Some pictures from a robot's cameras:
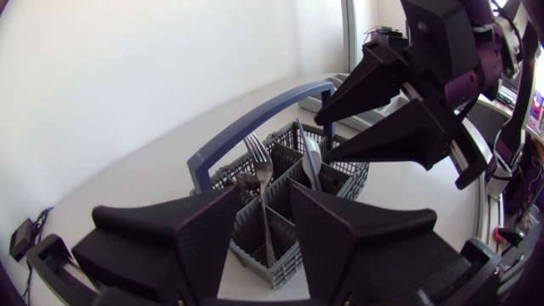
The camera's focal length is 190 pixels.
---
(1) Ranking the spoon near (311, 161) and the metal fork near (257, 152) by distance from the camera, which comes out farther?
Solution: spoon
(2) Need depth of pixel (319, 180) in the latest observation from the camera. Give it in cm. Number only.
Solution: 25.5
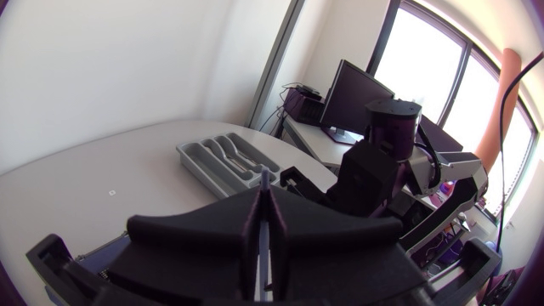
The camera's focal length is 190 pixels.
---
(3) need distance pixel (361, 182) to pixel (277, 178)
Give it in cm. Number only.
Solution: 51.3
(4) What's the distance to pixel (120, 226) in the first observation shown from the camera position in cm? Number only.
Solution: 3.6
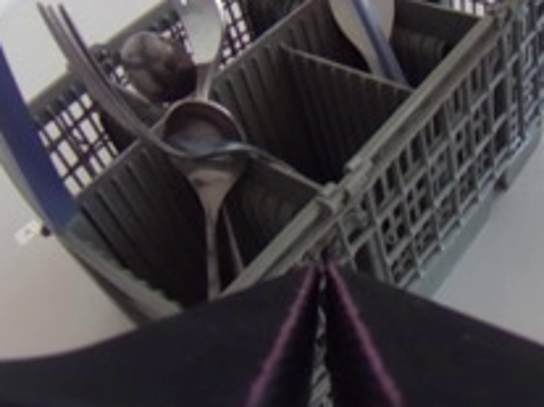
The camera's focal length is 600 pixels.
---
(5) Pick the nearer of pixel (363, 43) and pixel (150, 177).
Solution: pixel (150, 177)
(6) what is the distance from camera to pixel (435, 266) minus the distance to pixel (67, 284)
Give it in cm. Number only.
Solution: -9.2
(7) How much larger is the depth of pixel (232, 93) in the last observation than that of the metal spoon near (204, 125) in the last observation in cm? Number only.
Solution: 3.3
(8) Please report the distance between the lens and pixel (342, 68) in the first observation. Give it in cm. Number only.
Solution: 131.1
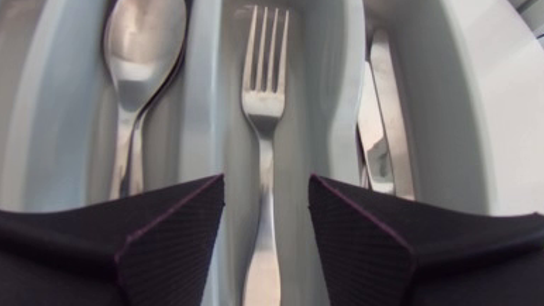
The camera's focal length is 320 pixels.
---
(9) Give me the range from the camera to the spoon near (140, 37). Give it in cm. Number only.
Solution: 13.7
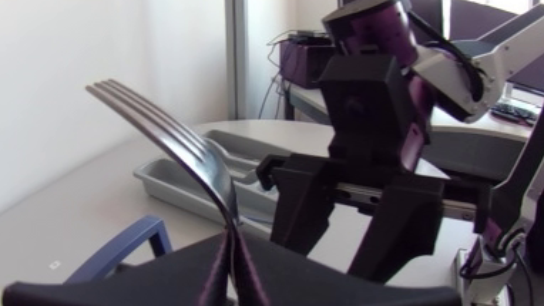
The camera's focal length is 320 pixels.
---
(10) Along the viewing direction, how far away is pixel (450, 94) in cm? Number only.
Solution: 23.0
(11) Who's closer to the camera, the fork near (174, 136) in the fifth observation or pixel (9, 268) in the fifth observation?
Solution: fork near (174, 136) in the fifth observation
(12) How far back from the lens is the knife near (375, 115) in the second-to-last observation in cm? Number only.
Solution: 17.6
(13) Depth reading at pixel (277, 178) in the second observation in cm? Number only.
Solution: 63.9
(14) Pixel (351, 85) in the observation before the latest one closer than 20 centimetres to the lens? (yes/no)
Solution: yes
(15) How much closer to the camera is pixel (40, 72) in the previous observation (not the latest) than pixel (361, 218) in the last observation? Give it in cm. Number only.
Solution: 51.0
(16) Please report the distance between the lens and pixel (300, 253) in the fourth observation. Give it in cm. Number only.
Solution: 14.8
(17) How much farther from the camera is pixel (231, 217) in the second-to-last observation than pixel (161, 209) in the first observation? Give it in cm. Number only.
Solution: 8.9
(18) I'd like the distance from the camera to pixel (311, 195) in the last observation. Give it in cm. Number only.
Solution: 19.4
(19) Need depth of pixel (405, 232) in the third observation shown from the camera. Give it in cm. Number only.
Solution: 20.3
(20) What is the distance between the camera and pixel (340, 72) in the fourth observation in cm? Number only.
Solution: 13.5
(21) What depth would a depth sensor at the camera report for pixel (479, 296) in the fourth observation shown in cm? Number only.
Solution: 3.8
